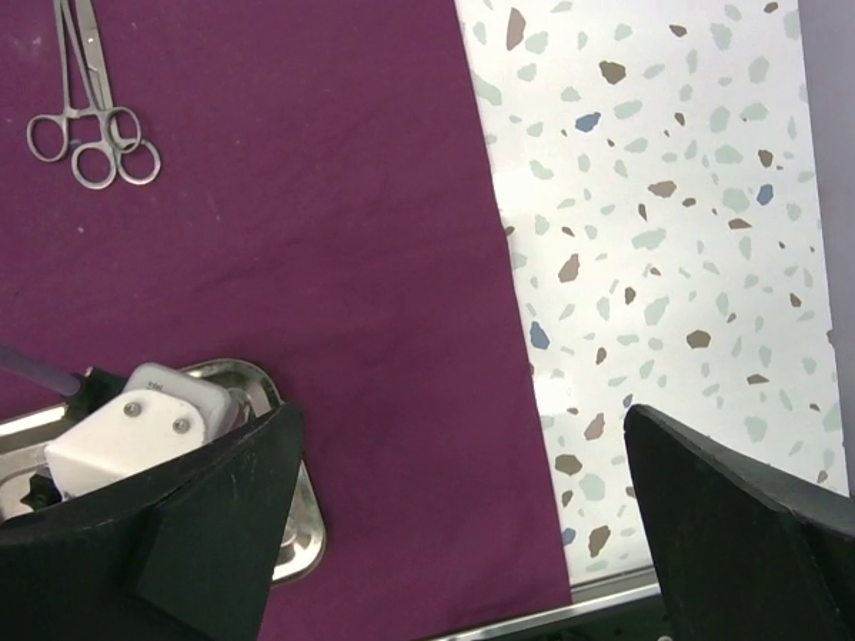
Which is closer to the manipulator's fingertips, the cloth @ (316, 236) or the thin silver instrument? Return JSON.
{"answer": "cloth"}
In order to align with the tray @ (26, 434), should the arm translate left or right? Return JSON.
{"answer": "left"}
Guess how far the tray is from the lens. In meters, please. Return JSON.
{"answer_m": 0.369}
